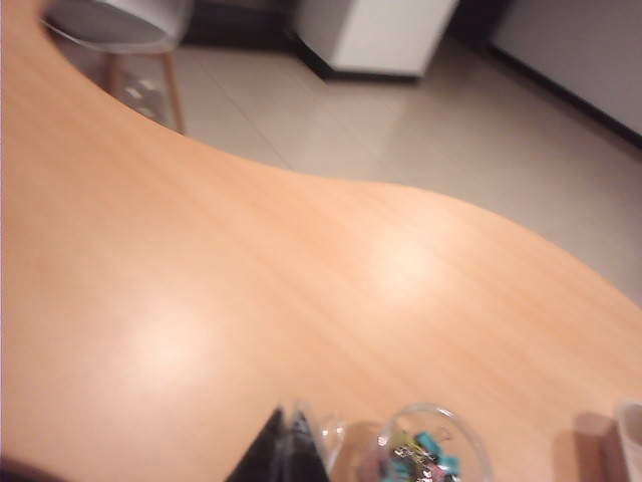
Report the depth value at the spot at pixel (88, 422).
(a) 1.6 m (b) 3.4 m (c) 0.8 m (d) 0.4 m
d
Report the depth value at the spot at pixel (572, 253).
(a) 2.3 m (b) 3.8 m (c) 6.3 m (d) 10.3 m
a
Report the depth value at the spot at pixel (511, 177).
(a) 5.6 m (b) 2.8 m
b
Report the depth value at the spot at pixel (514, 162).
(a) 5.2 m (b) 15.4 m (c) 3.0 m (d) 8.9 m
c
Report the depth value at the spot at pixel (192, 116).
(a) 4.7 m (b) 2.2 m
b
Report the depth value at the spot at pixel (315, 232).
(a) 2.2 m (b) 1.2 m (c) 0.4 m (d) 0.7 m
d
